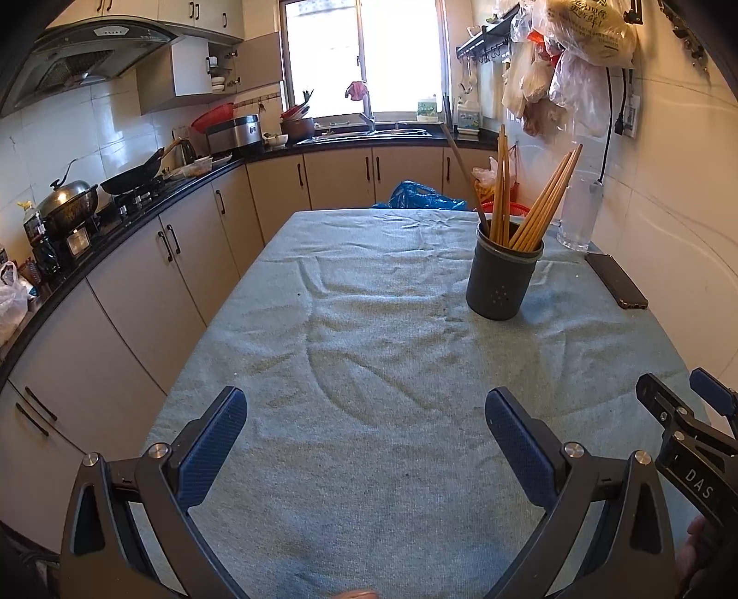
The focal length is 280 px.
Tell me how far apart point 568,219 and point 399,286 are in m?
0.40

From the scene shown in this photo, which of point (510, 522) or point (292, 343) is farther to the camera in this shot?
point (292, 343)

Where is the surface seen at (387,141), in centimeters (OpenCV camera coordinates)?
(10.6, -84.5, 126.6)

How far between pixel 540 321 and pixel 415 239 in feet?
0.86

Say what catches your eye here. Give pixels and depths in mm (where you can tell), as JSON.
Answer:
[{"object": "wok", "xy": [134, 177]}, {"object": "dark grey utensil holder", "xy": [502, 281], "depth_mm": 289}, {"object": "blue-green cloth", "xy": [369, 360], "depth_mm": 290}]

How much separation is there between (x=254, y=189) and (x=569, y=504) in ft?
5.75

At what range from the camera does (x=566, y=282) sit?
1.243 feet

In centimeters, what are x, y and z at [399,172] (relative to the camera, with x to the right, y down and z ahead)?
(16.9, -70.8, 136.3)

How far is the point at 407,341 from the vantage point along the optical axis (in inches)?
12.13

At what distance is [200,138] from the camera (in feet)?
4.74

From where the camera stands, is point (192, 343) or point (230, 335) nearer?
point (230, 335)

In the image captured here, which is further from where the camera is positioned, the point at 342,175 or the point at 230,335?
the point at 342,175

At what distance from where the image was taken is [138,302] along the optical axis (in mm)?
729

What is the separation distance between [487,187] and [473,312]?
3.442 feet

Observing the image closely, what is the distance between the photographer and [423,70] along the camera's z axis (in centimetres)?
142.4

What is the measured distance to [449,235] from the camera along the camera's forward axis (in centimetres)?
50.3

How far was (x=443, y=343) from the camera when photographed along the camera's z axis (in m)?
0.30

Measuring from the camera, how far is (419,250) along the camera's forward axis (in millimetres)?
464
